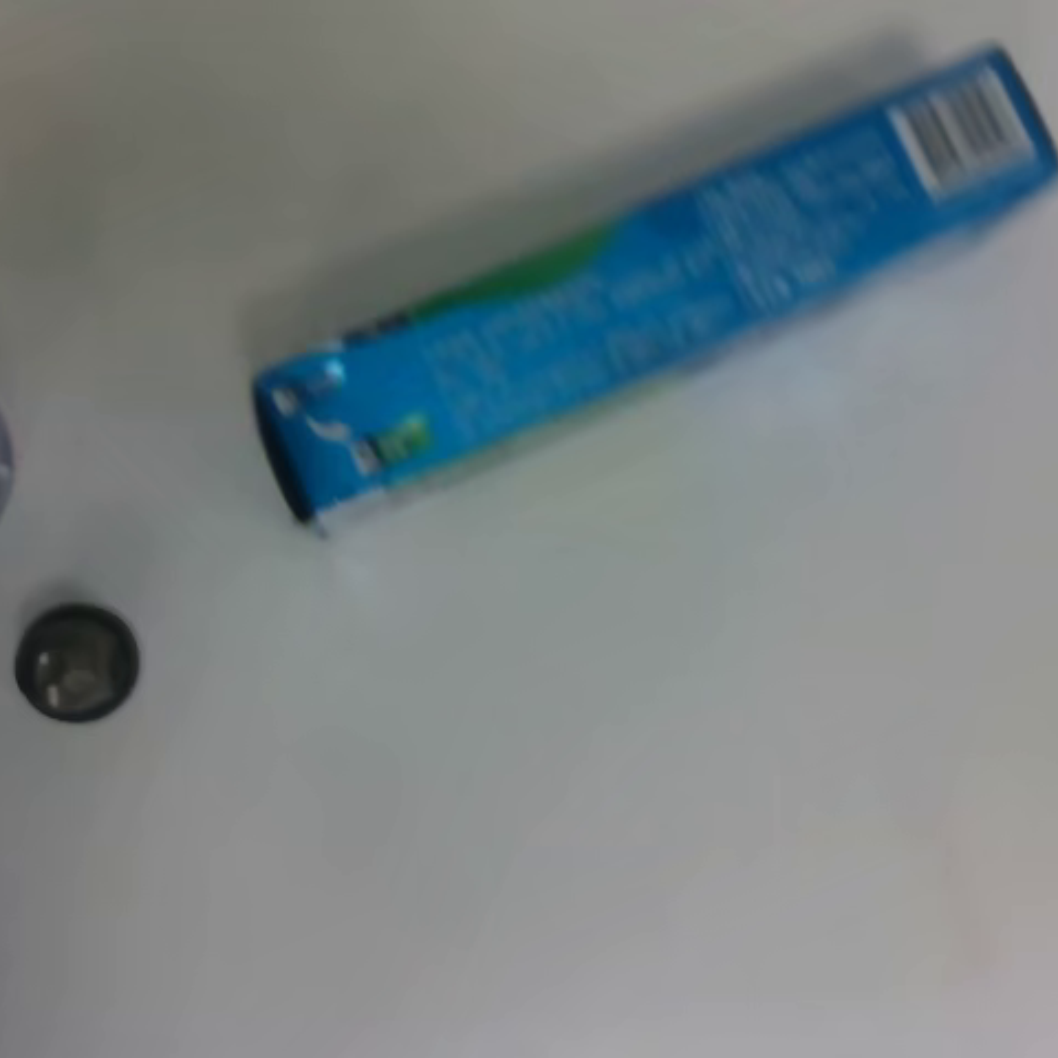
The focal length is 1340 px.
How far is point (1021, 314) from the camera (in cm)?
43.7
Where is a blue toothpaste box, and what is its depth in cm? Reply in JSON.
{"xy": [622, 303], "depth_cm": 36.7}
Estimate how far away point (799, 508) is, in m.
0.425
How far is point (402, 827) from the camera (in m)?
0.405
